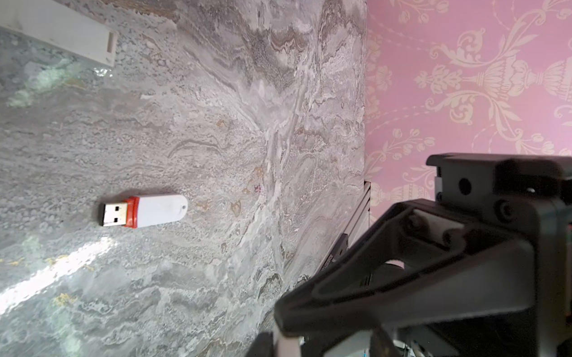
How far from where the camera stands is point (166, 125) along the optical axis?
0.21 m

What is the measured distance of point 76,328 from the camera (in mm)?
178

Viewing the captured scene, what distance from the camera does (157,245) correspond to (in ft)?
0.71

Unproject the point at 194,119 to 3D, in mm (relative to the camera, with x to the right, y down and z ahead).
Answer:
(-65, -40, 231)

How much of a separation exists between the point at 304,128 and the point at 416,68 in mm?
389

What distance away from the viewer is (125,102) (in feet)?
0.61

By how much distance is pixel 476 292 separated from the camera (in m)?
0.09

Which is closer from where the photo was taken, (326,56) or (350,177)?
(326,56)

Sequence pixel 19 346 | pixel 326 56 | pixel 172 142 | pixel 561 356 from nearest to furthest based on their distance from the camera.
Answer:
1. pixel 561 356
2. pixel 19 346
3. pixel 172 142
4. pixel 326 56

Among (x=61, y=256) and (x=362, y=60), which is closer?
(x=61, y=256)

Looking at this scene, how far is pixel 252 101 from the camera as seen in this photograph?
0.951 feet

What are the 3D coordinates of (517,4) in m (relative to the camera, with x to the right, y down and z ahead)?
(0.431, -0.304, 0.509)

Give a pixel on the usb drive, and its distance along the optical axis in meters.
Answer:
(144, 212), 0.195 meters

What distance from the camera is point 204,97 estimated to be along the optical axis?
237mm

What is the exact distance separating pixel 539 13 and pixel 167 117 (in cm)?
65.9

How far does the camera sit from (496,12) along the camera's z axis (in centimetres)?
52.9

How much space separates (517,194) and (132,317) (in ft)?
0.73

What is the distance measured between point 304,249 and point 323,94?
0.21 m
